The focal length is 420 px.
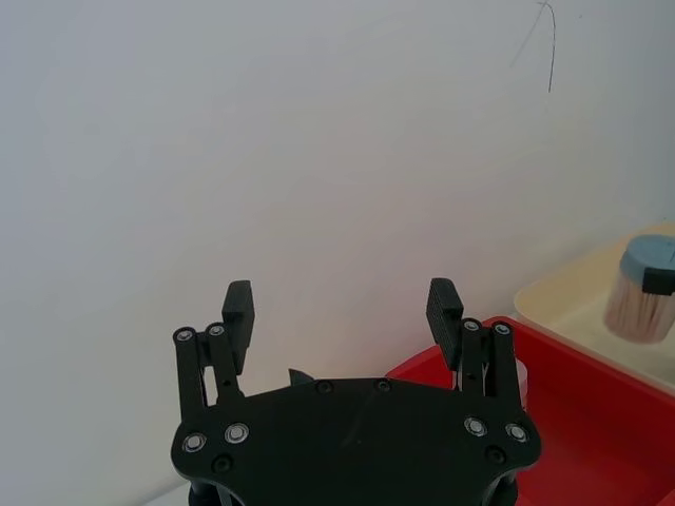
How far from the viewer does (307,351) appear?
494 mm

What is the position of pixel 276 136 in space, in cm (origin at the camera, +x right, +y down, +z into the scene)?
(-6.1, -12.2, 41.6)

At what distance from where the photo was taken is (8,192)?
0.332m

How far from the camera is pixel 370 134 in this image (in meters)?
0.462

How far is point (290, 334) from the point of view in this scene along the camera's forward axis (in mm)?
479

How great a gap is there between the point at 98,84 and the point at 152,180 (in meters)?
0.086

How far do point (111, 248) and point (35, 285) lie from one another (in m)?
0.067

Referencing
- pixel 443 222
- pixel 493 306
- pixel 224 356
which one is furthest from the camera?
pixel 493 306

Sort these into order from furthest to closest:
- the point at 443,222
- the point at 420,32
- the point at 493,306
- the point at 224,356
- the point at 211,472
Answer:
the point at 493,306 → the point at 443,222 → the point at 420,32 → the point at 224,356 → the point at 211,472

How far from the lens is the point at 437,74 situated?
0.481 metres

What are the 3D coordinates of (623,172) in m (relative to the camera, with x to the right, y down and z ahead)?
(0.475, -0.142, 0.685)

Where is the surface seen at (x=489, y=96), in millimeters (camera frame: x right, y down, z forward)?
(192, -205, 524)

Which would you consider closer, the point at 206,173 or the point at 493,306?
the point at 206,173

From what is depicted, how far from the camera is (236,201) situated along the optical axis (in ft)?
1.360

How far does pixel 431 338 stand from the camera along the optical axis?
0.579m

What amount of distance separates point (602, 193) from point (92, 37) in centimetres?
72.2

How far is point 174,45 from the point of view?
0.357 m

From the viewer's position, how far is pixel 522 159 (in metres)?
0.576

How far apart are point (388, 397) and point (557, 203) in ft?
2.047

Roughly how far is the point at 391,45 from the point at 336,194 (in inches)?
6.72

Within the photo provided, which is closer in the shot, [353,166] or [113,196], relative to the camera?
[113,196]

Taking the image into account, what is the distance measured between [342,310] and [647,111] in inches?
24.01

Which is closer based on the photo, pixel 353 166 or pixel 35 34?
pixel 35 34
